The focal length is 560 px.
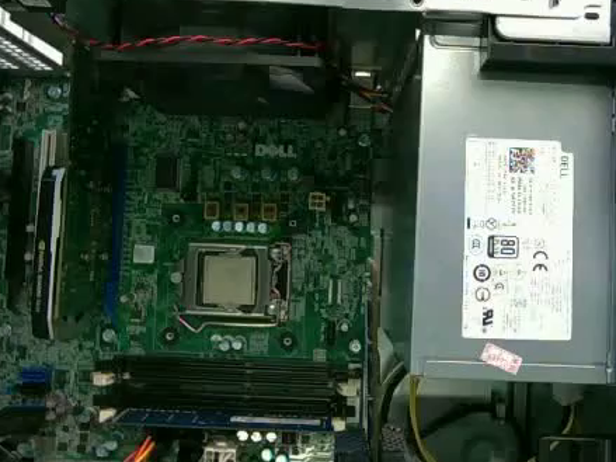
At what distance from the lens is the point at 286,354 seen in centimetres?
35.6

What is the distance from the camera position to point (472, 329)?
21.2 cm

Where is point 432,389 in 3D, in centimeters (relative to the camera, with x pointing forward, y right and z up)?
(36.1, 8.2, -10.3)

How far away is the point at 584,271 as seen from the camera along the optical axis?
0.691 feet

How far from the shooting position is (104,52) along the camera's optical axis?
8.71 inches

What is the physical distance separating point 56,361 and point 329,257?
7.27 inches

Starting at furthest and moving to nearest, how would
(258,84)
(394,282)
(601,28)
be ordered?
(394,282) > (258,84) > (601,28)

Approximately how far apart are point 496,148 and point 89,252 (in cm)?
22.9

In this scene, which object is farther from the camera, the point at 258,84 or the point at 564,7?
the point at 258,84

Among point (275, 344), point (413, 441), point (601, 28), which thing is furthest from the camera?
point (275, 344)

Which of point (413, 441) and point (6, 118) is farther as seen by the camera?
point (6, 118)

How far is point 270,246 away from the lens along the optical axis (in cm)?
35.2

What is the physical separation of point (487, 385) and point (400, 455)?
0.249 meters

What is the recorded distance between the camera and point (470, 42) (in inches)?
8.48

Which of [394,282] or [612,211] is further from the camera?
[394,282]

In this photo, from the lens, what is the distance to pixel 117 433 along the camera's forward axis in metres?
0.356

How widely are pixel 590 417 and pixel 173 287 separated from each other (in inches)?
9.69

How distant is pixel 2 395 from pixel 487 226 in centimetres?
31.7

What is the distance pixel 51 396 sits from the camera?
35.7 centimetres

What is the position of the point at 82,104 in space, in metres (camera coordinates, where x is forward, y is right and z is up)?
(0.303, -0.121, 0.068)

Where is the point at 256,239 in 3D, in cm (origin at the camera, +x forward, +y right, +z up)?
(35.6, -3.2, -0.5)

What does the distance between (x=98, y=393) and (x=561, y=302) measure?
10.90 inches

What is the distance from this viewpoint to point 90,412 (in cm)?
35.6
